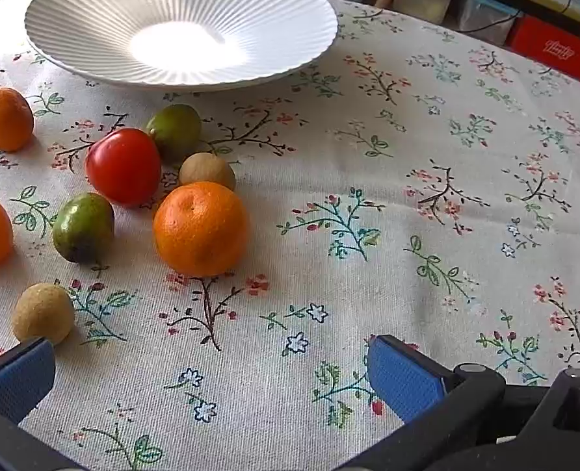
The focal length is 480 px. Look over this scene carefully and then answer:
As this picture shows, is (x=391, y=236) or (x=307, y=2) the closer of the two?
(x=391, y=236)

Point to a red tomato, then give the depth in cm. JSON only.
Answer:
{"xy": [122, 166], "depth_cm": 21.3}

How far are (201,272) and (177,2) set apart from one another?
247 mm

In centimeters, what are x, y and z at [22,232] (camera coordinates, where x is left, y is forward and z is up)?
(12.7, 20.6, 0.1)

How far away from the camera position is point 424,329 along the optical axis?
0.21m

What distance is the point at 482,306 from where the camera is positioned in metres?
0.23

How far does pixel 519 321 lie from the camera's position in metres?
0.23

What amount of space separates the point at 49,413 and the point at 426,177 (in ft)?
0.77

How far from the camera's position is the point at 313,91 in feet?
1.03

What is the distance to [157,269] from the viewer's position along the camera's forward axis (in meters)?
0.21

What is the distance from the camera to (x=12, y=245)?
19.3 centimetres

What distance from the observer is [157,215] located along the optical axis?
0.650 ft

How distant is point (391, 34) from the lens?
394 millimetres

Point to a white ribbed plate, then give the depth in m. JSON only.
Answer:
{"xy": [85, 0], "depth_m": 0.303}

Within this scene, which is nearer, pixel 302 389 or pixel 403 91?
pixel 302 389

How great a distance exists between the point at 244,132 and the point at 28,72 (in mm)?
158

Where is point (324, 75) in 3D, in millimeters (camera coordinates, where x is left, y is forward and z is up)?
(-26, 329, 113)

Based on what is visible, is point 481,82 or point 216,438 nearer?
point 216,438

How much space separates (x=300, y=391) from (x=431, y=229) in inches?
4.67
